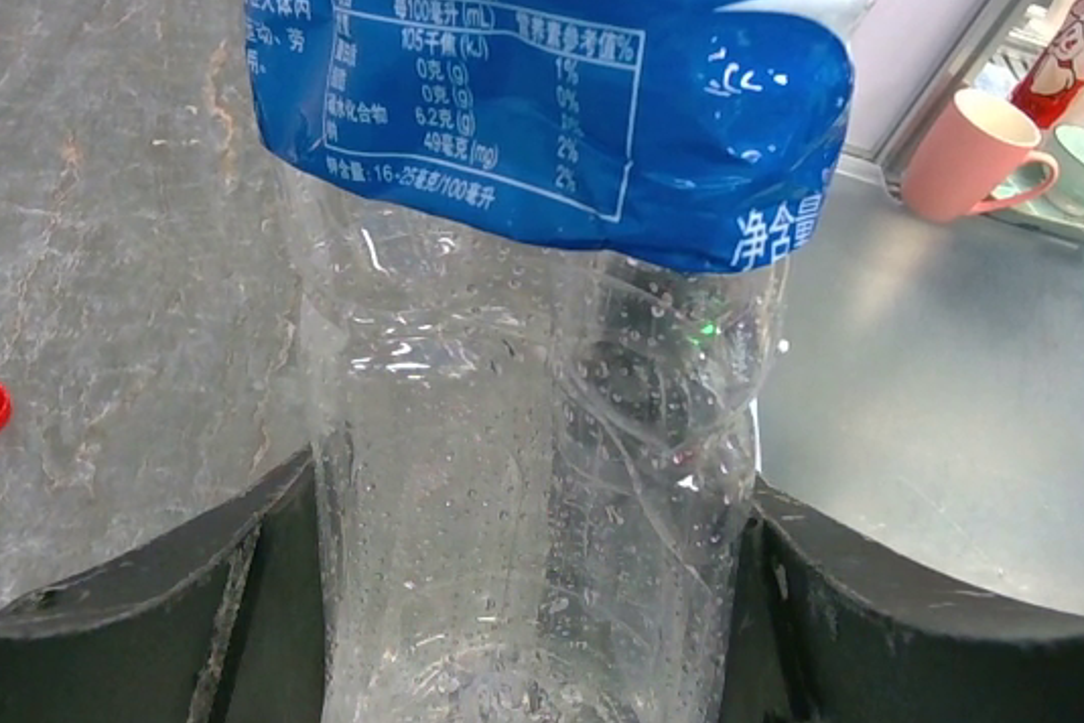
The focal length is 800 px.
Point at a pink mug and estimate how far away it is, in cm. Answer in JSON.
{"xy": [981, 141], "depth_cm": 69.2}
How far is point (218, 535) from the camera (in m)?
0.10
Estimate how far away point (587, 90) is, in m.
0.07
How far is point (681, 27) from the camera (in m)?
0.07
